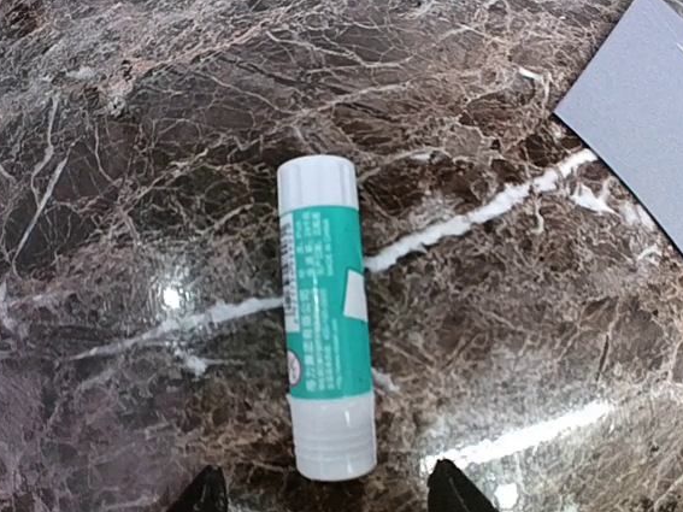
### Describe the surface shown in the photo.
Glossy brown marble-patterned surface with white veins

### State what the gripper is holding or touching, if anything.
The gripper does not appear to be holding anything.

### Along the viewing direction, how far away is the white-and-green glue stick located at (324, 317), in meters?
~0.105 meters

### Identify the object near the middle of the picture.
A green and white glue stick

